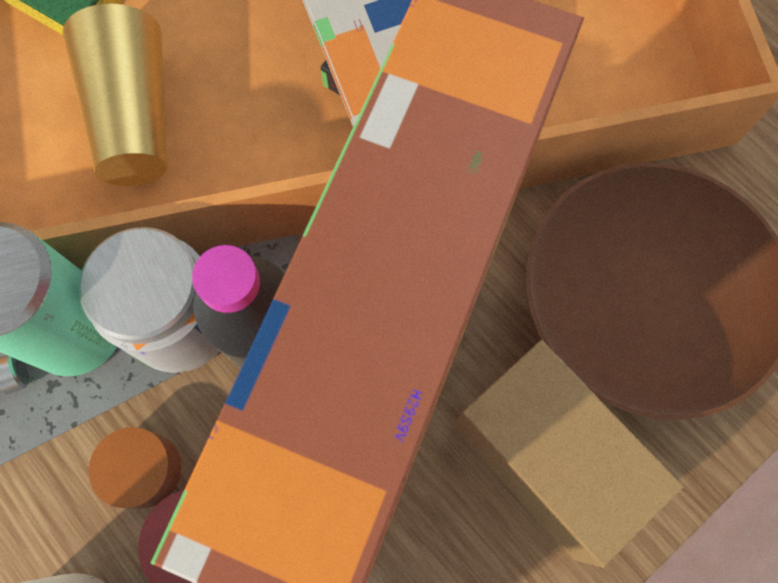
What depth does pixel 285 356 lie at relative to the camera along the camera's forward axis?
8.35 inches

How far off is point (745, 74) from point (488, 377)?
0.269 metres

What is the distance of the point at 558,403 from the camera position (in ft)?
1.436

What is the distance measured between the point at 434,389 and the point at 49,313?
28.9 cm

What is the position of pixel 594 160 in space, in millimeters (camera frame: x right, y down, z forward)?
(143, -91, 531)

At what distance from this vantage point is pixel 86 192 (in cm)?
54.9

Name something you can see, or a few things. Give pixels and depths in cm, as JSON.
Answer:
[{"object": "cylinder", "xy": [134, 468], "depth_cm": 46.8}, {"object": "box", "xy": [567, 457], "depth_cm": 42.9}]

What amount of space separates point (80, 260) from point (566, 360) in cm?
32.5

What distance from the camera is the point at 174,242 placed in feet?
1.445

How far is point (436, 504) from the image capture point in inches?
19.35

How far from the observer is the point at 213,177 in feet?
1.811

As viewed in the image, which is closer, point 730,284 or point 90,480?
point 90,480

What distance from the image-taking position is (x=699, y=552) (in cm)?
74.8

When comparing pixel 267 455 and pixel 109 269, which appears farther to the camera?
pixel 109 269

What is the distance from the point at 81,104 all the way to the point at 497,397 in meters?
0.336

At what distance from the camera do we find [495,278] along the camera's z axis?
1.752 feet

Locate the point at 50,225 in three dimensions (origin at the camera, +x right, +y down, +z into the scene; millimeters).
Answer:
(-240, -47, 542)

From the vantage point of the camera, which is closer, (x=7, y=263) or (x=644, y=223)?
(x=7, y=263)
